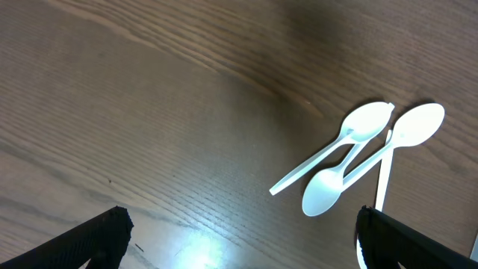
Fingertips: closer than 56 cm to the white spoon at pixel (366, 122)? Answer yes or no. Yes.
